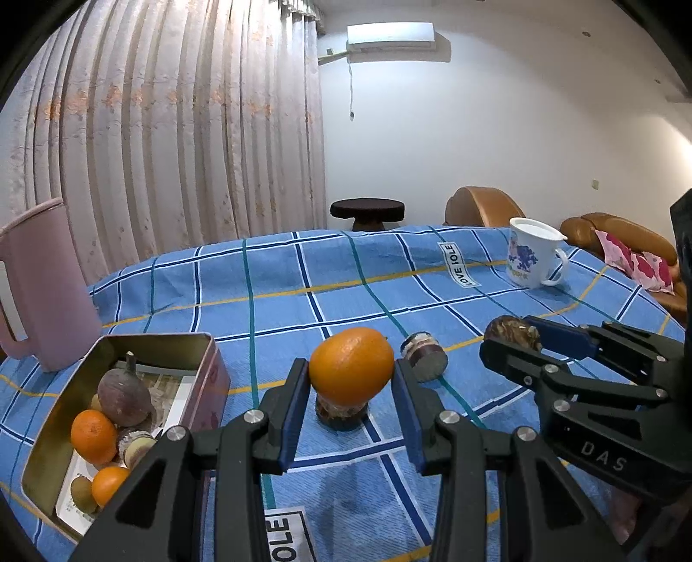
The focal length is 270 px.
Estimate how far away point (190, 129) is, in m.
0.908
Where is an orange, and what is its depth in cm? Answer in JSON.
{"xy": [351, 365], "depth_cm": 10.6}
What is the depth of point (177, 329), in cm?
28.3
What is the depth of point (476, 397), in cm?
19.1
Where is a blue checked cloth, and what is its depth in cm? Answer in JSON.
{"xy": [270, 297], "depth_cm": 34.3}
